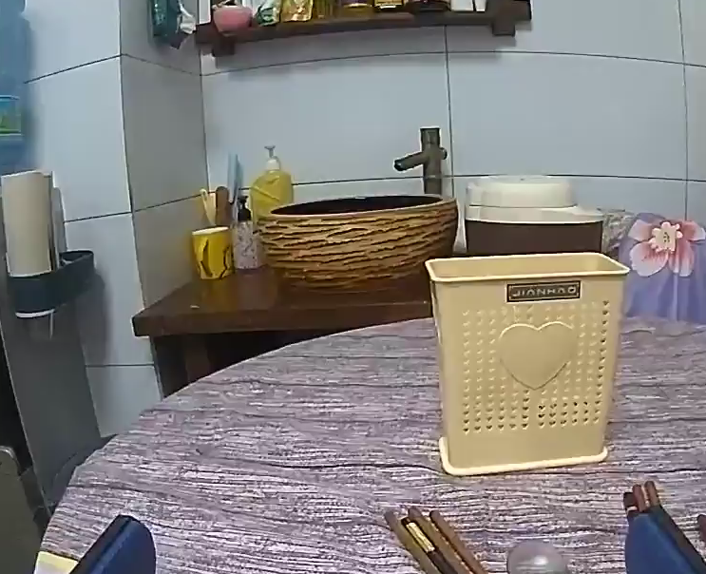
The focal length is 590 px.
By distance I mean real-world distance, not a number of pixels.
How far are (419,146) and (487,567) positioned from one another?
3.763 feet

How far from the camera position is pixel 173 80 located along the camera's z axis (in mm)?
1199

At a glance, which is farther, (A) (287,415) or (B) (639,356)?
(B) (639,356)

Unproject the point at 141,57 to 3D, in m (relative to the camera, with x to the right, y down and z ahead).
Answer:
(-0.422, -0.462, 1.044)

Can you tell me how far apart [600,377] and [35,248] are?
836 mm

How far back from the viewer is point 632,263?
0.894 metres

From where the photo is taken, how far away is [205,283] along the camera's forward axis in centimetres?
122.7

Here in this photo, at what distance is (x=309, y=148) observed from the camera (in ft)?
4.502

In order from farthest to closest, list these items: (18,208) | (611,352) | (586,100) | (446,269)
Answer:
(586,100) > (18,208) > (446,269) > (611,352)

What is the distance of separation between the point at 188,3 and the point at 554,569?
137.6cm

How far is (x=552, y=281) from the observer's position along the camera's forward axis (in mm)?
383

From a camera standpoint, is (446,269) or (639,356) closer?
(446,269)

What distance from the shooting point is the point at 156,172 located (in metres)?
1.136

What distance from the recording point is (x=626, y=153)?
1.280 metres

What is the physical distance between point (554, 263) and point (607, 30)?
1080mm

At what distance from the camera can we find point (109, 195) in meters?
1.029

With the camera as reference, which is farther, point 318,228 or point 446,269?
point 318,228

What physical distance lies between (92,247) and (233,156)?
431mm

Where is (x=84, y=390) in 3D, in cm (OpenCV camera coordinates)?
(-55.8, 20.0, 110.0)

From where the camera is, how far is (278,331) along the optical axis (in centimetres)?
98.4

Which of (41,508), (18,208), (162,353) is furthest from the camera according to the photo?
(162,353)

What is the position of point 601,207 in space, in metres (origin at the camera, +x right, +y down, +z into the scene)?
(0.598, -0.204, 1.321)

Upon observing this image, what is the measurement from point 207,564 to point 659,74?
1.413m
